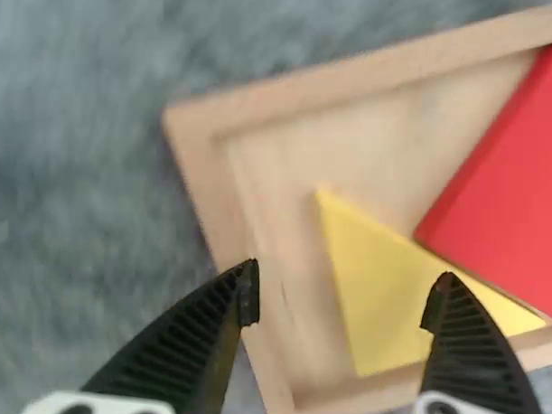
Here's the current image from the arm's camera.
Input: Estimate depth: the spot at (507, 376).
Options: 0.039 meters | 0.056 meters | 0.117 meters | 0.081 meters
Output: 0.081 meters
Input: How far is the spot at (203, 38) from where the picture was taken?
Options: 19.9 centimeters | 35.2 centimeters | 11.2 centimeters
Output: 11.2 centimeters
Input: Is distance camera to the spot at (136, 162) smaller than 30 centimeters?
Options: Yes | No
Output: Yes
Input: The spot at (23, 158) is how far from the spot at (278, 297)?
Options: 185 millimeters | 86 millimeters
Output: 86 millimeters
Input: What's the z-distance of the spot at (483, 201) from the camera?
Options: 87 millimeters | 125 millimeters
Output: 125 millimeters
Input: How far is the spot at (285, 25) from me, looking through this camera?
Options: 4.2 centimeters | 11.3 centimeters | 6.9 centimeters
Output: 11.3 centimeters
